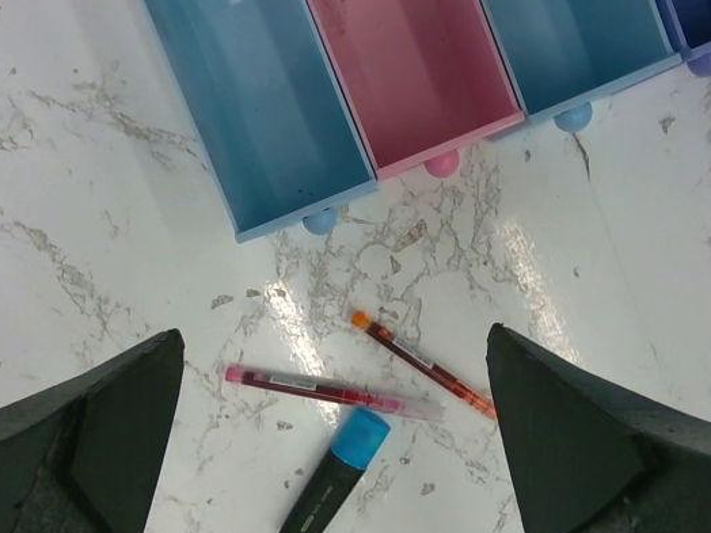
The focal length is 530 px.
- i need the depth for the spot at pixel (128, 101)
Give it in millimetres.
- 327 millimetres
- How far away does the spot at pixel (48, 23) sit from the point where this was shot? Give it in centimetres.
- 32.2 centimetres
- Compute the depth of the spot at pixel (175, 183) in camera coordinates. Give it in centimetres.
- 33.2 centimetres
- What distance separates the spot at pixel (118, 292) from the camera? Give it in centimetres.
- 34.0 centimetres
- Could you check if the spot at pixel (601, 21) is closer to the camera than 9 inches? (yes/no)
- no
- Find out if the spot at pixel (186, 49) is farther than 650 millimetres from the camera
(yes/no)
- no
